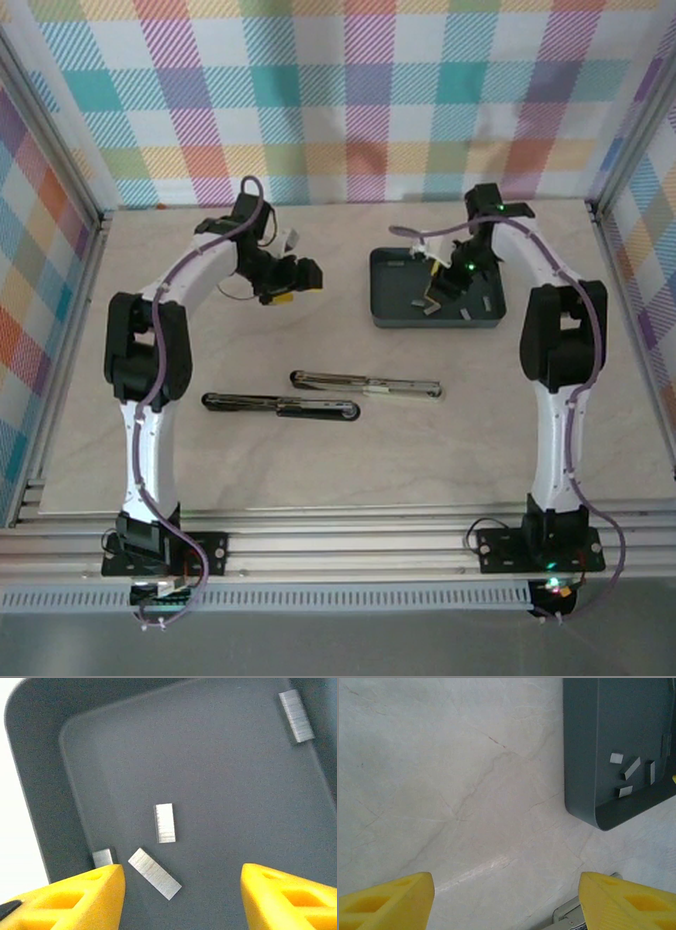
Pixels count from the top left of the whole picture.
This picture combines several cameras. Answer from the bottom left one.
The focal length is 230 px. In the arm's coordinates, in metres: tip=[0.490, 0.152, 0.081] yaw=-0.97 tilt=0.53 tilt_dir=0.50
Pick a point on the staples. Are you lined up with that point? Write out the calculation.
Staples: pixel (165, 822)
Going straight down, the gripper lands at: (176, 850)
Offset right in the picture: about -0.007 m
Offset up in the picture: about 0.018 m
Picture right, in the arm's axes = (cos(yaw), sin(yaw)) = (cos(-0.97), sin(-0.97)) = (0.565, -0.825)
Picture up, in the arm's axes = (-sin(yaw), cos(yaw)) = (0.825, 0.565)
Move = offset right * picture right + offset up * picture up = -0.007 * (0.565, -0.825) + 0.018 * (0.825, 0.565) = (0.011, 0.016) m
Goal = tip + move = (0.490, 0.152) + (0.011, 0.016) = (0.501, 0.168) m
Distance to move = sqrt(0.011^2 + 0.016^2) = 0.019 m
Lined up (within 0.02 m)? 0.019 < 0.02, so yes
